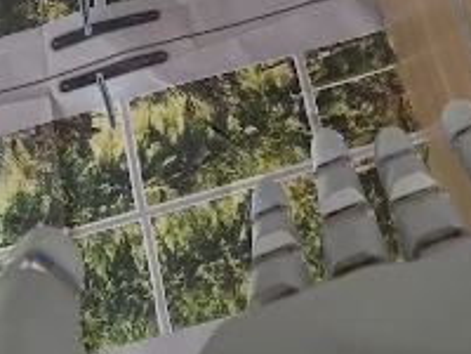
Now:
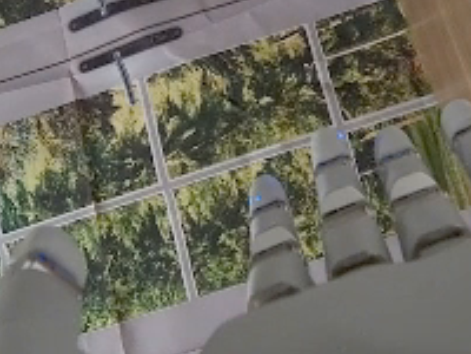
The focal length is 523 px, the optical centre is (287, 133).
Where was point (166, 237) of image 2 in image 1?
[140, 267]
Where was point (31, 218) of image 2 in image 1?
[0, 242]
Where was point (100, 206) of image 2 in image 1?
[73, 232]
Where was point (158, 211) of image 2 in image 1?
[134, 240]
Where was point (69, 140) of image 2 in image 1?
[44, 161]
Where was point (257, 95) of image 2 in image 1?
[242, 124]
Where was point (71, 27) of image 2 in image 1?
[54, 45]
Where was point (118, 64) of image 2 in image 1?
[100, 86]
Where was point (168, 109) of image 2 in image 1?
[149, 134]
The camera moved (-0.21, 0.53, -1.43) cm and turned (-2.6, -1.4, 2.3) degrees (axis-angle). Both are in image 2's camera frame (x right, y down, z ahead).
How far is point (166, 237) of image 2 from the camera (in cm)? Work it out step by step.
In image 1: (140, 267)
Lens distortion: small, but non-square pixels can throw off triangulation
Depth by eye ≈ 57.6 cm
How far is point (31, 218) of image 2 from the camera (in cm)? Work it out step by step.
In image 1: (0, 242)
Lens distortion: small, but non-square pixels can throw off triangulation
Depth by eye ≈ 58.7 cm
